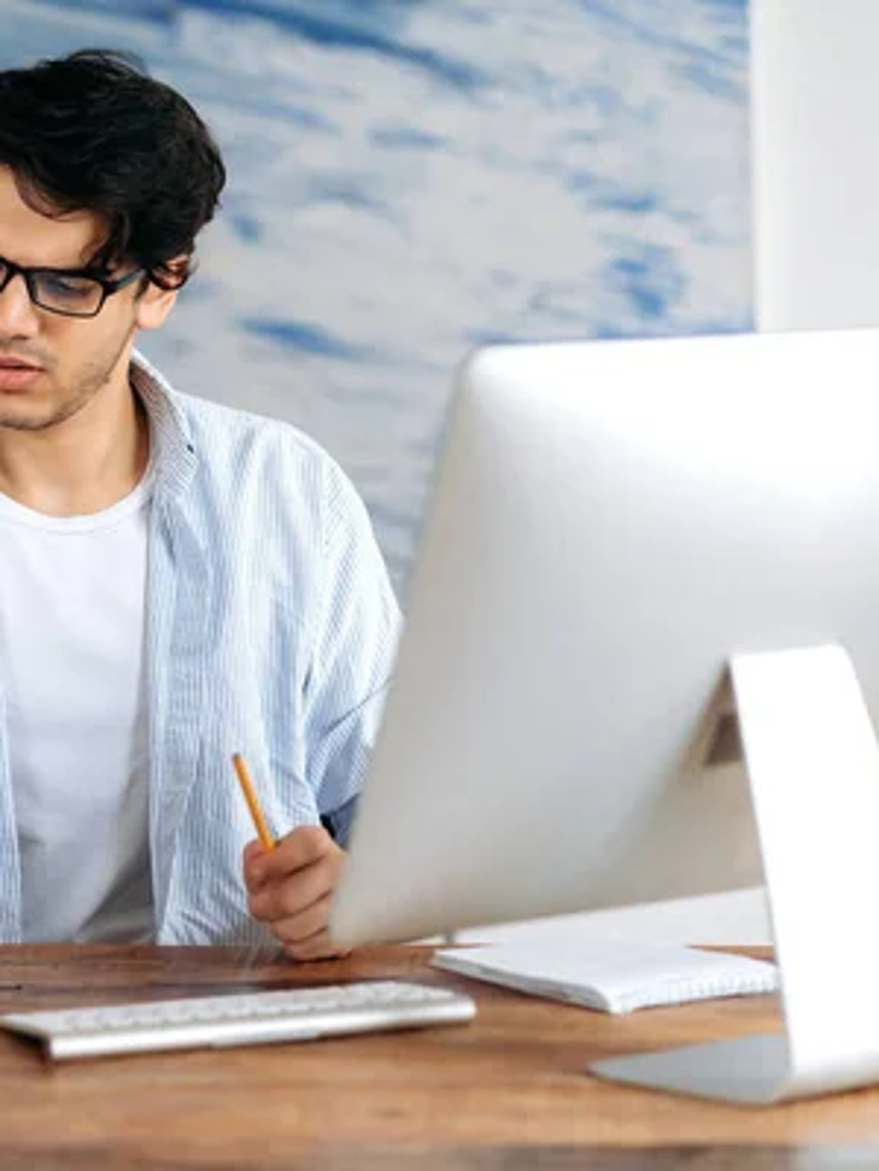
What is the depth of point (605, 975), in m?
1.600
